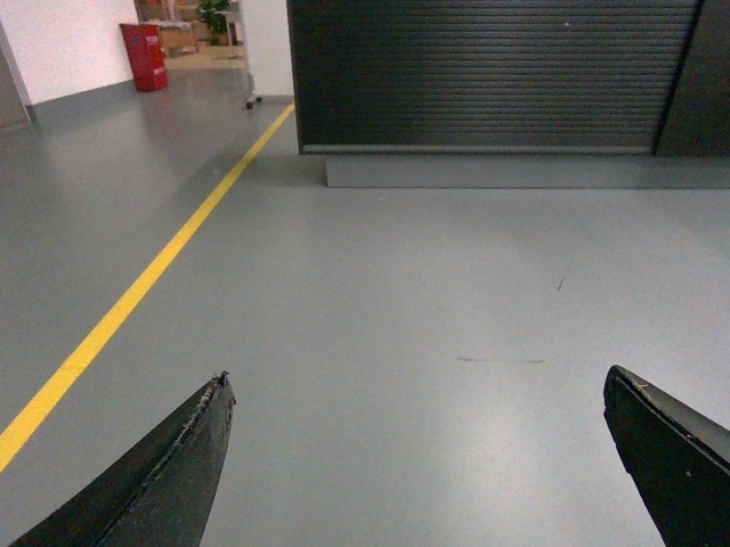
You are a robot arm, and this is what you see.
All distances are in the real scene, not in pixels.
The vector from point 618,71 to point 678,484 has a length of 71 inches.
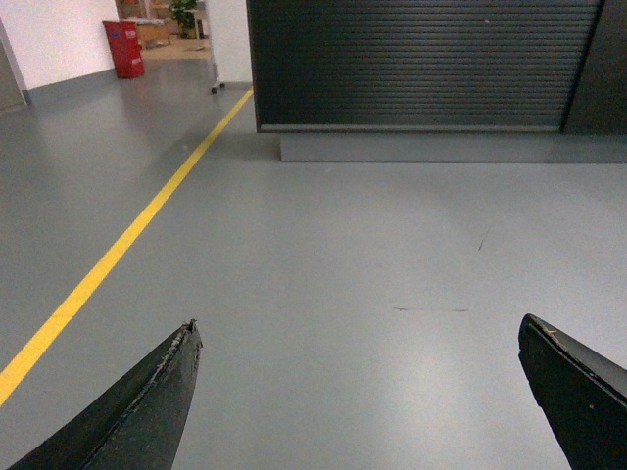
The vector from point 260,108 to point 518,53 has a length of 41 inches.
